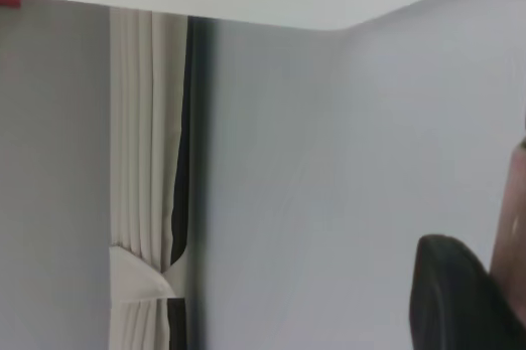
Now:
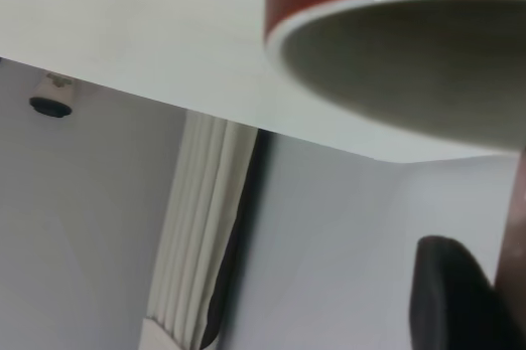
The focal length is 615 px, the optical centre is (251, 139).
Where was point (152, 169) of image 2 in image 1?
[90, 98]
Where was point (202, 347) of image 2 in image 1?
[172, 261]
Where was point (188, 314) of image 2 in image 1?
[153, 233]
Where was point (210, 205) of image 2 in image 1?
[156, 123]
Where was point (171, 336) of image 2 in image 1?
[140, 257]
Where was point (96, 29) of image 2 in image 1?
out of view
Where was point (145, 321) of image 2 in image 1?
[111, 249]
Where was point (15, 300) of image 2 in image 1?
out of view
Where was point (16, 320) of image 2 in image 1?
out of view
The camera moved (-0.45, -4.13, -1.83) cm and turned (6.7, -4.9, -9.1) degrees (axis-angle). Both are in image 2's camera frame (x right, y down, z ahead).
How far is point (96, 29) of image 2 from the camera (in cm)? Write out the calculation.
In image 1: out of view, so can't triangulate
Estimated depth ≈ 42.8 cm
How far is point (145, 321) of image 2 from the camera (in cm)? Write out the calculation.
In image 1: (111, 249)
Lens distortion: small
With the camera's turn undone = (111, 249) rotated by (-6.7, 4.9, 9.1) degrees = (141, 302)
Disparity in y = 302 − 321 = -19 px
Pixels from centre = 302 − 139 = 163 px
Depth = (focal length × move down − pixels from centre × move ahead) ÷ disparity = (615 × (-4.13) − 163 × (-1.83)) ÷ (-19) = (-2539.95 − (-298.29)) ÷ (-19) = -2241.66 ÷ (-19) = 118.0 cm
